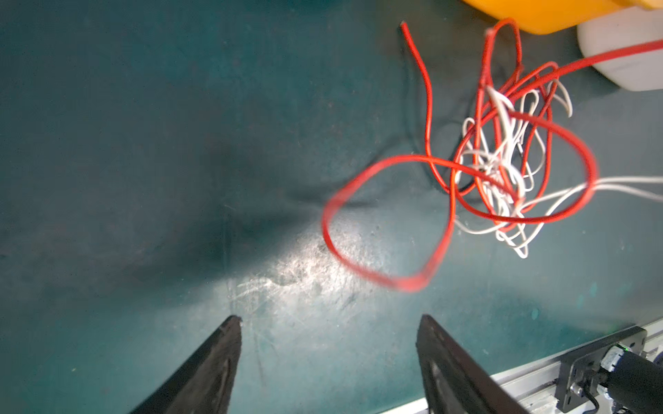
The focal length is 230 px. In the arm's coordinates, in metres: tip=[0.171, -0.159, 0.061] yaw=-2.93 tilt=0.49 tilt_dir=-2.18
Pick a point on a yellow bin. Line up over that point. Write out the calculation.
Yellow bin: pixel (542, 16)
Spot straight below the gripper: (297, 275)
Error right in the picture ≈ 0.161 m
Error up in the picture ≈ 0.155 m
Picture right, in the arm's axes = (cos(yaw), sin(yaw)) = (cos(-2.93), sin(-2.93)) = (-0.978, -0.210)
Picture up, in the arm's axes = (-sin(yaw), cos(yaw)) = (0.210, -0.978)
Move = error right × picture right + error up × picture up = 0.161 × (-0.978, -0.210) + 0.155 × (0.210, -0.978) = (-0.125, -0.185) m
New position = tip + move = (0.171, -0.159) + (-0.125, -0.185) = (0.046, -0.344) m
Length of the move = √((-0.125)² + (-0.185)²) = 0.223 m
Lined up before moving (within 0.02 m)? 0.223 ≥ 0.02, so no
